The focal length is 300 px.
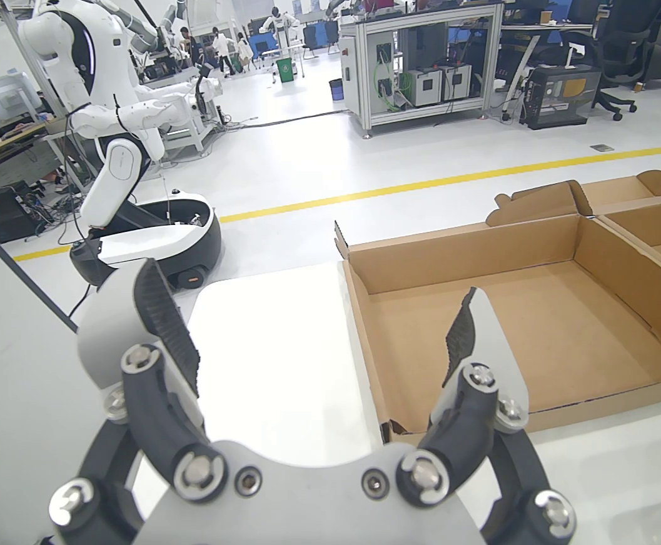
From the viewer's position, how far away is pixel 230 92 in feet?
16.865

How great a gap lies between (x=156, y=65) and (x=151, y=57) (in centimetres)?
10.3

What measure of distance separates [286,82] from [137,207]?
4952mm

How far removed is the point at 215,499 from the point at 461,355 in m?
0.084

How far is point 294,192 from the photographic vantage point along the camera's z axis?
2.215 m

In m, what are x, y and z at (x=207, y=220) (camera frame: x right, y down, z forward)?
(-0.629, -0.269, 1.493)

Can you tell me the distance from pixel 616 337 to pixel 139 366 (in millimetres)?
432

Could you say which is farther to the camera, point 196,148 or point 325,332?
point 196,148

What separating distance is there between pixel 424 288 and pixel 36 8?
151.2 centimetres

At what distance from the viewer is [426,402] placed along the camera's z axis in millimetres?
296

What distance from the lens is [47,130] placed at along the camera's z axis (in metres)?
2.809

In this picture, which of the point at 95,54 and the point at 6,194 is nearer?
the point at 95,54

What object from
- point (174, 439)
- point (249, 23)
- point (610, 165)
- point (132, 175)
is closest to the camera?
point (174, 439)

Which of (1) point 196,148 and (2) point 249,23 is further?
(2) point 249,23

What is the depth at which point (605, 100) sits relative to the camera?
263.0 cm

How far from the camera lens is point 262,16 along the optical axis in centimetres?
538.7

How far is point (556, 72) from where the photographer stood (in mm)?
2369

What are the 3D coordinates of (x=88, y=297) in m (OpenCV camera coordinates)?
(-1.434, 0.147, 1.634)

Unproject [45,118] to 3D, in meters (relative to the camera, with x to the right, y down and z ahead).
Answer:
(-2.970, -1.620, 2.748)

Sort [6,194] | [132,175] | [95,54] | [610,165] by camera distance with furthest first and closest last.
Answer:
[6,194] → [610,165] → [132,175] → [95,54]

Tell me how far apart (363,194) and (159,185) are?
1971 millimetres

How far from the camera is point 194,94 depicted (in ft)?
3.293

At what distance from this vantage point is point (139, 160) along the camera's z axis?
1240mm
